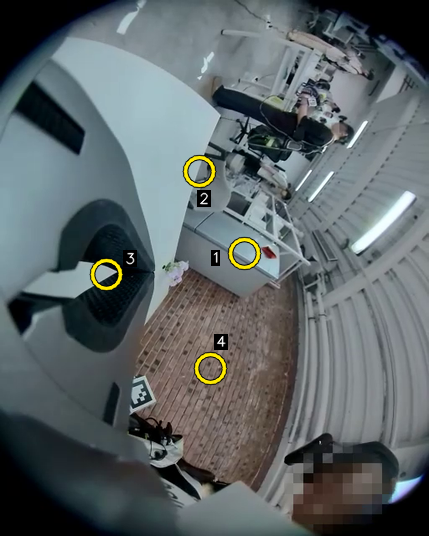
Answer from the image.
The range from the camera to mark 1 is 110cm.
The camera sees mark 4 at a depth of 100cm.
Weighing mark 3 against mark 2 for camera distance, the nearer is mark 3.
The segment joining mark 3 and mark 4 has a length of 117cm.
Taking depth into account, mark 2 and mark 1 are 169cm apart.
